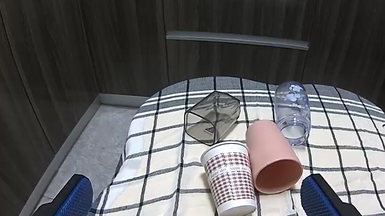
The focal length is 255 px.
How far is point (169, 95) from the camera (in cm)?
56.8
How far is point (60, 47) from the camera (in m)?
0.892
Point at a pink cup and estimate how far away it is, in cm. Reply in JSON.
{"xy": [272, 157], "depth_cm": 32.8}
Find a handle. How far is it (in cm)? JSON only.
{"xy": [237, 40], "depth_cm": 98.7}
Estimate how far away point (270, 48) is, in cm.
98.6
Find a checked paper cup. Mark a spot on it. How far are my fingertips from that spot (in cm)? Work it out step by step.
Where the fingertips would meet: pixel (195, 170), depth ≈ 13.1 cm
Checked paper cup: pixel (231, 179), depth ≈ 31.4 cm
Ahead = object depth − fingertip depth = 31.4 − 13.1 = 18.3 cm
Right of the fingertips ≈ 4.5 cm
Down from the fingertips ≈ 6.2 cm
Total distance = √(ahead² + right² + down²) = √(18.3² + 4.5² + 6.2²) = 19.8 cm
